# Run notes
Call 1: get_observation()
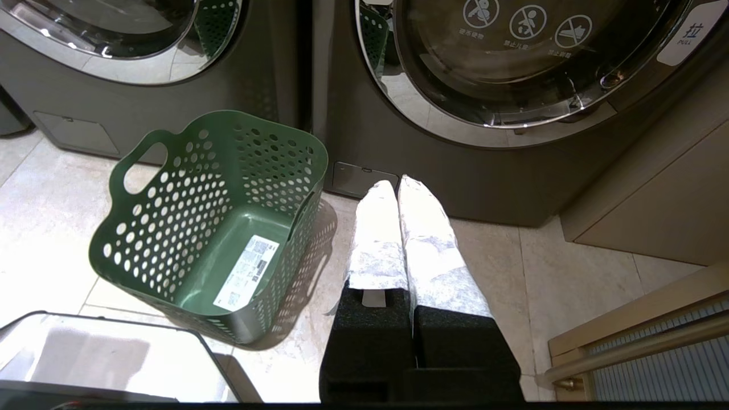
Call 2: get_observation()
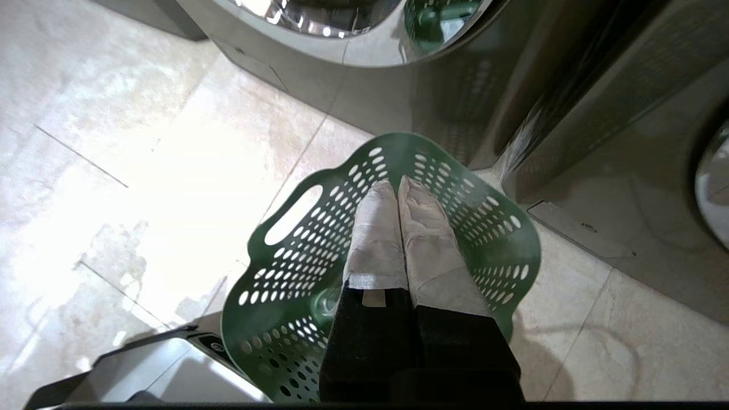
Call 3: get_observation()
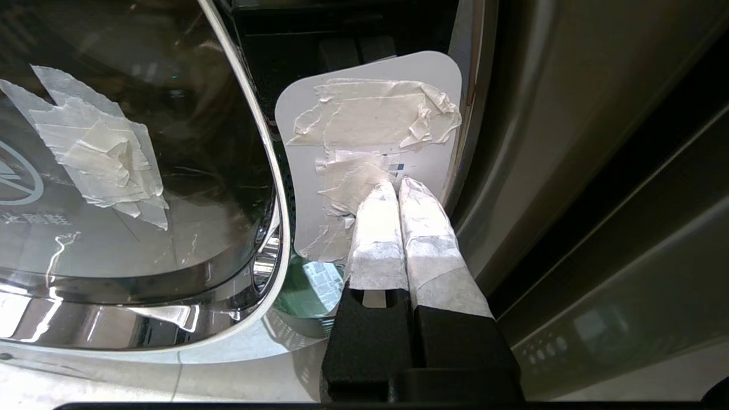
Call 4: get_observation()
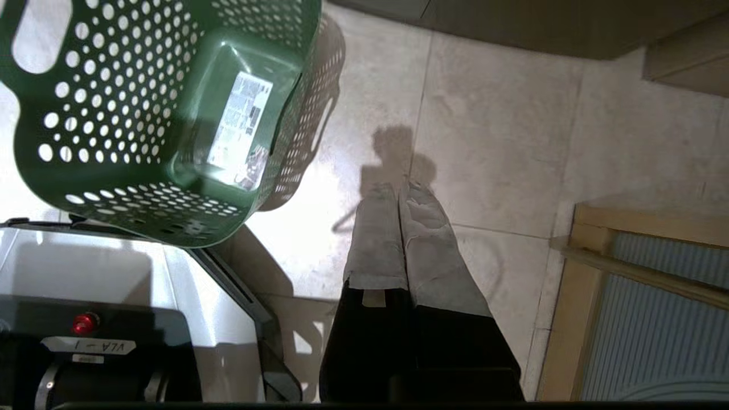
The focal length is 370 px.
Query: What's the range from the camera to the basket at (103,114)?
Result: Around 53.1 cm.
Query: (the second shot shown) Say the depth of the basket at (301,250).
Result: Around 59.2 cm.
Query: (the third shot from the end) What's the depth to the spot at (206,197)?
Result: Around 88.3 cm.
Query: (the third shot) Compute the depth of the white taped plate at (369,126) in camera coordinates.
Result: Around 13.0 cm.
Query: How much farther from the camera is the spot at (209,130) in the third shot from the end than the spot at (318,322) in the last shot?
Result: 14.0 cm.
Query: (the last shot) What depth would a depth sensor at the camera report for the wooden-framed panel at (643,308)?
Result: Around 60.8 cm.
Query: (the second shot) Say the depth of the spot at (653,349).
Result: Around 68.5 cm.
